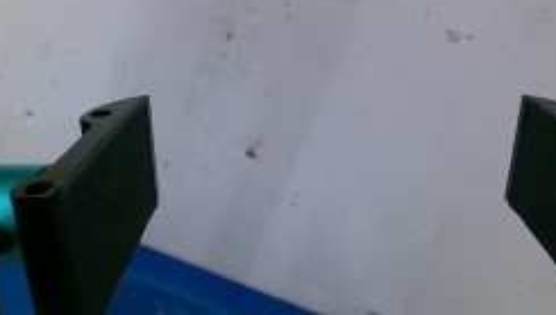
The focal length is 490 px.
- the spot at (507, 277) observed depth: 315 mm
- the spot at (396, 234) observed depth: 319 mm
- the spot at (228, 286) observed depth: 330 mm
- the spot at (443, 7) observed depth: 288 mm
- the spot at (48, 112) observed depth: 334 mm
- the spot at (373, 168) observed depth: 312 mm
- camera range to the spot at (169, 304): 291 mm
